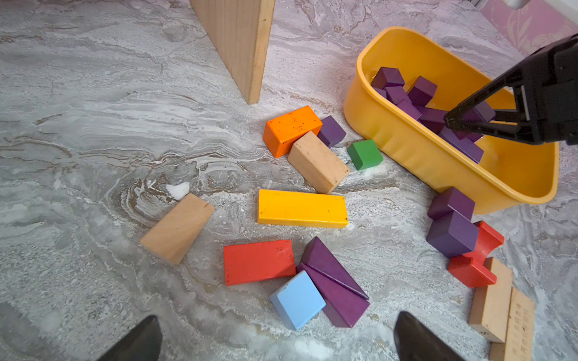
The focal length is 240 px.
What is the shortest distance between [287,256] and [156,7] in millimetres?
369

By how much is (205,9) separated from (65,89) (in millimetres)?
188

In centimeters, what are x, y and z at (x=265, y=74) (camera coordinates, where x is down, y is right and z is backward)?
(-13.4, -3.3, -32.8)

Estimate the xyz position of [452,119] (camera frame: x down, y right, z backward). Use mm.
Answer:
(-62, 176, -268)

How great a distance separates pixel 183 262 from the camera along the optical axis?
0.653ft

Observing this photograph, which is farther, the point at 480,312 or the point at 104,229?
the point at 480,312

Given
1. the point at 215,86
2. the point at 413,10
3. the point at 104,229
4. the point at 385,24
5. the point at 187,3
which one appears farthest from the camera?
the point at 413,10

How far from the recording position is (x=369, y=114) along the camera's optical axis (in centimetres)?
28.1

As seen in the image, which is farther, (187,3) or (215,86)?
(187,3)

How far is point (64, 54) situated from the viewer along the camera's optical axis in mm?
266

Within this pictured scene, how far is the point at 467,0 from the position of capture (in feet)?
2.018

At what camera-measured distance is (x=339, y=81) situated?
360 mm

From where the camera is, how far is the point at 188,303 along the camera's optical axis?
187 millimetres

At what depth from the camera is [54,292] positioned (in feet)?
0.552

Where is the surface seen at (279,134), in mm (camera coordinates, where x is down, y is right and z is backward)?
(-44, -10, -250)

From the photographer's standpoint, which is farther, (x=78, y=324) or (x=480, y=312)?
(x=480, y=312)

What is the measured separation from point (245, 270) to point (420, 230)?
202mm

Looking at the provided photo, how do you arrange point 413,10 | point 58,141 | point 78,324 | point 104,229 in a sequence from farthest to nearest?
point 413,10, point 58,141, point 104,229, point 78,324

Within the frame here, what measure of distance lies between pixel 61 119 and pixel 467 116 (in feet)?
1.408

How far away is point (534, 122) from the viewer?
0.663ft

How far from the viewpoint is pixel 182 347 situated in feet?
0.567

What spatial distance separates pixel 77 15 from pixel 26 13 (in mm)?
52

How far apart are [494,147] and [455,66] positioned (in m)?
0.124
